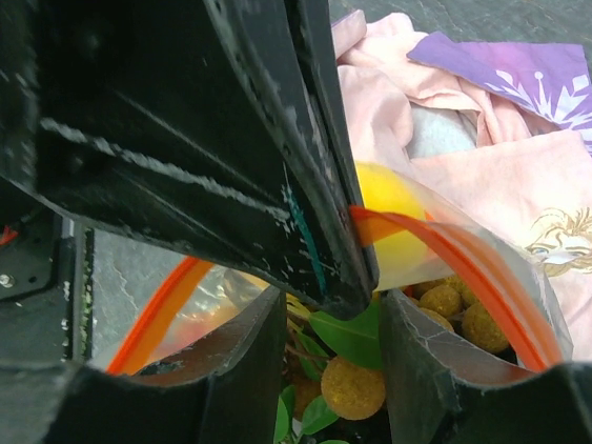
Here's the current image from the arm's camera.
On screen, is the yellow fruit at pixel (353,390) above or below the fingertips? below
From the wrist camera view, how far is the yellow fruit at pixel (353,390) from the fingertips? 50 millimeters
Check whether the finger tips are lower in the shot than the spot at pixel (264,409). no
